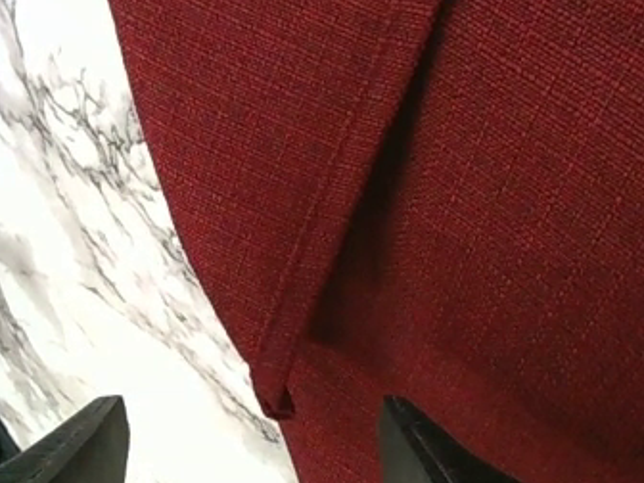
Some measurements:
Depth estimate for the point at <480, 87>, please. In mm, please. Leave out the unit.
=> 140
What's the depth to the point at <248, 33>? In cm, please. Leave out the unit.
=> 15.9
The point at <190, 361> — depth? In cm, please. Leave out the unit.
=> 23.5
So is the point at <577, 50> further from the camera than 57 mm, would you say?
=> Yes
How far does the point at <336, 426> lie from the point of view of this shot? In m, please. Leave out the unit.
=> 0.189
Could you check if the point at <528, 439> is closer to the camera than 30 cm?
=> Yes
